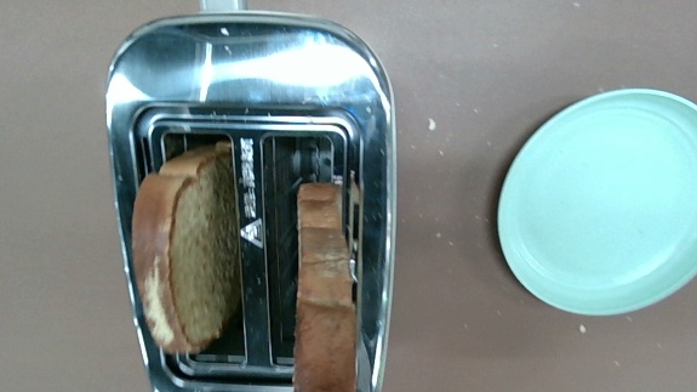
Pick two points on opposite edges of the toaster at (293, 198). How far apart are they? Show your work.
Real size ~ 15.1 cm
Edges: (117, 207), (394, 194)
Size in pixels = sqrt((394 - 117)**2 + (207 - 194)**2) = 277 px
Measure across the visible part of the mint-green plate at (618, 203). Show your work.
Real size ~ 19.8 cm
Edges: (617, 91), (617, 312)
Size in pixels = 312 - 91 = 221 px
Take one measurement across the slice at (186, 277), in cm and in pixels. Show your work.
Real size ~ 10.4 cm
Edges: (180, 155), (191, 353)
Size in pixels = sqrt((191 - 180)**2 + (353 - 155)**2) = 198 px
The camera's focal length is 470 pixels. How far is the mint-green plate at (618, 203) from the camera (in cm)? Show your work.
Distance from the camera = focal length * real size / size in pixels = 470 * 19.8 / 221 = 42.1 cm
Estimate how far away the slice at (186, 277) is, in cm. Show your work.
Distance from the camera = focal length * real size / size in pixels = 470 * 10.4 / 198 = 24.7 cm
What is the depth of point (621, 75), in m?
0.39
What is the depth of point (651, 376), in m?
0.49
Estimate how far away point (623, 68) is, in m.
0.39
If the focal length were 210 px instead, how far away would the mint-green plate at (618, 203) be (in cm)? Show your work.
Distance from the camera = focal length * real size / size in pixels = 210 * 19.8 / 221 = 18.8 cm
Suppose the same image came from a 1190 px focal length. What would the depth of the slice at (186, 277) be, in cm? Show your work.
Distance from the camera = focal length * real size / size in pixels = 1190 * 10.4 / 198 = 62.5 cm
